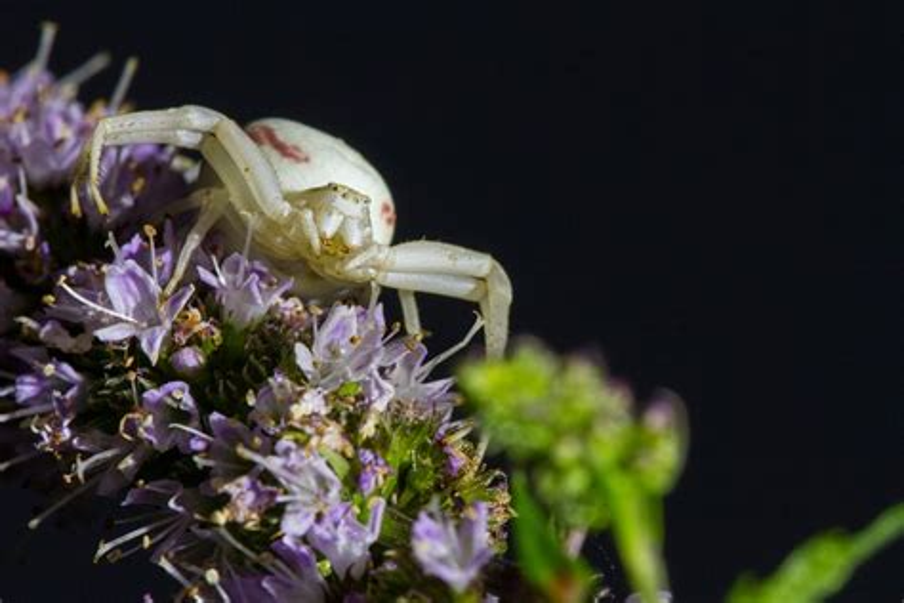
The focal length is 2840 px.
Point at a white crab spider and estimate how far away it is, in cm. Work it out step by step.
Position in the image: (306, 210)
Opposite edges: (103, 119), (508, 306)
Span in pixels = sqrt((508 - 103)^2 + (306 - 119)^2) = 446 px
Actual span ≈ 1.6 cm
Distance = focal length * actual span / span in pixels = 2840 * 1.6 / 446 = 10.2 cm
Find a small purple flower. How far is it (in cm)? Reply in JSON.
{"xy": [348, 353], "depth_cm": 9.8}
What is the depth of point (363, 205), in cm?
10.4
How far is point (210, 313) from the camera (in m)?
0.101
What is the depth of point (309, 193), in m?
0.104
